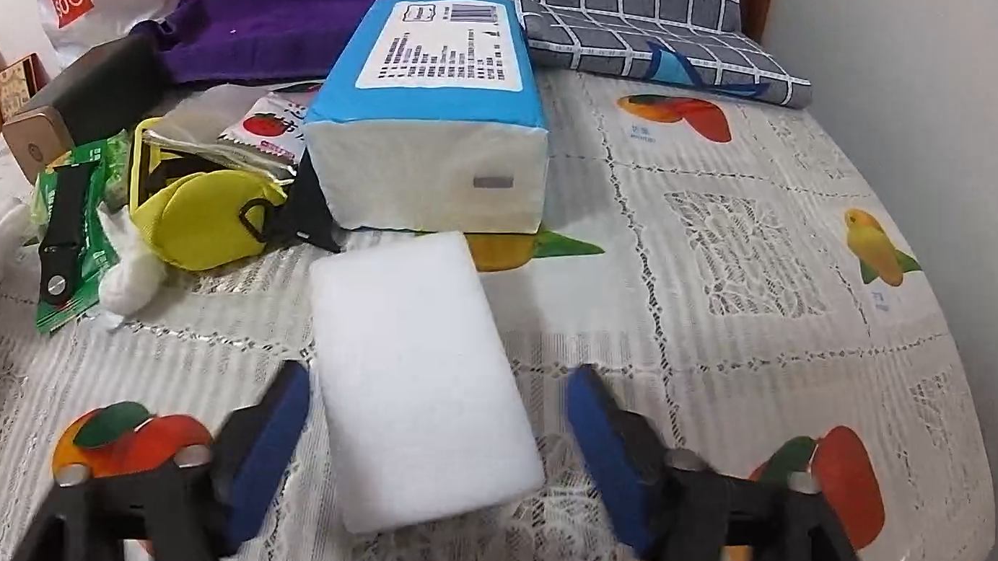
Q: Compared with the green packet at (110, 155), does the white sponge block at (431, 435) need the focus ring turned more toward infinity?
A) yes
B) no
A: B
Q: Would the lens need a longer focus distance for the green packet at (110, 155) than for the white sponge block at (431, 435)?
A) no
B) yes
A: B
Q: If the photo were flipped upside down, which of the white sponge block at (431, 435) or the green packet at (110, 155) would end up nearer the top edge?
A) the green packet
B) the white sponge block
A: B
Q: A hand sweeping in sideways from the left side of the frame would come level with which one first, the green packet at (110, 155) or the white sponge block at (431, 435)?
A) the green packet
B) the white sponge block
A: A
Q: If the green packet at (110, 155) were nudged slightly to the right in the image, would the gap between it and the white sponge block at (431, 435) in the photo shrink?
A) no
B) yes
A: B
